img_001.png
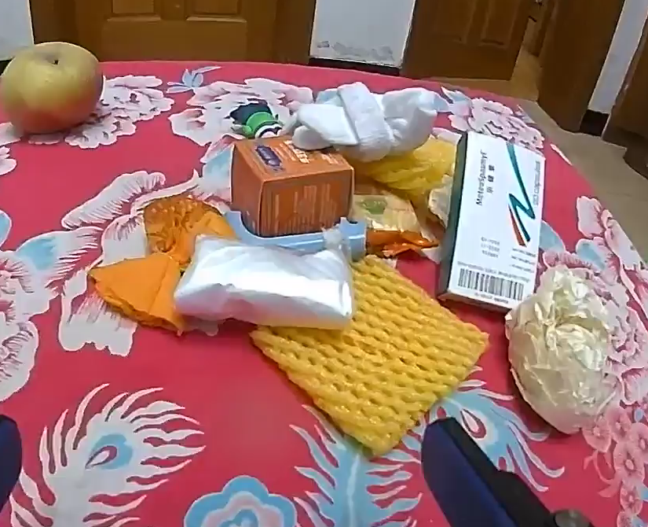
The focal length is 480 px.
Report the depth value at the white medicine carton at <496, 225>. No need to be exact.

The white medicine carton at <496, 225> sits about 9 inches away.

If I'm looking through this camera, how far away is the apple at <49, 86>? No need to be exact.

Approximately 10 inches.

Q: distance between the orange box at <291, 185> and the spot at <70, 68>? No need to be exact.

I'd say 7 inches.

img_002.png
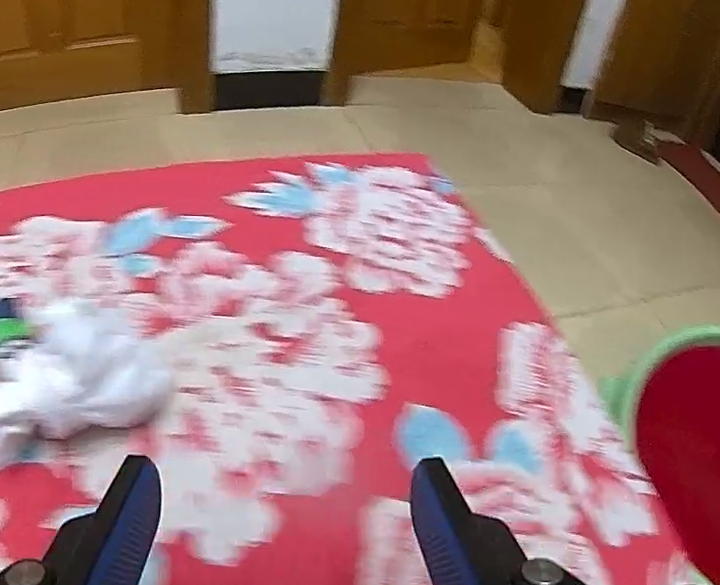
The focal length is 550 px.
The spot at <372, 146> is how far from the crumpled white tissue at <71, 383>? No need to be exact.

I get 57 inches.

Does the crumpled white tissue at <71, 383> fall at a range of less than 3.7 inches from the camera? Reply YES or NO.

NO

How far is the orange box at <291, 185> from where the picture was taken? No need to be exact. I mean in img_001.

Estimated at 9 inches.

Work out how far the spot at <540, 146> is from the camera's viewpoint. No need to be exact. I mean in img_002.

The depth is 70 inches.

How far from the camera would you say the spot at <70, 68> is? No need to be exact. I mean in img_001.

Close to 11 inches.

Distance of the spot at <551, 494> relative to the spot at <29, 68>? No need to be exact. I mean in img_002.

About 71 inches.

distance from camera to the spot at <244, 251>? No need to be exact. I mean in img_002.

Roughly 12 inches.

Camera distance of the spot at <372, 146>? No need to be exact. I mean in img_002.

The depth is 61 inches.

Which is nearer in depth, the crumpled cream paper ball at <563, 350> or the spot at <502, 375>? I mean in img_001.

The nearer one is the crumpled cream paper ball at <563, 350>.

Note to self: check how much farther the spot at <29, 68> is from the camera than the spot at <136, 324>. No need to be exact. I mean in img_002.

Approximately 44 inches.

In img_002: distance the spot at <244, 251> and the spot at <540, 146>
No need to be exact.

I get 67 inches.

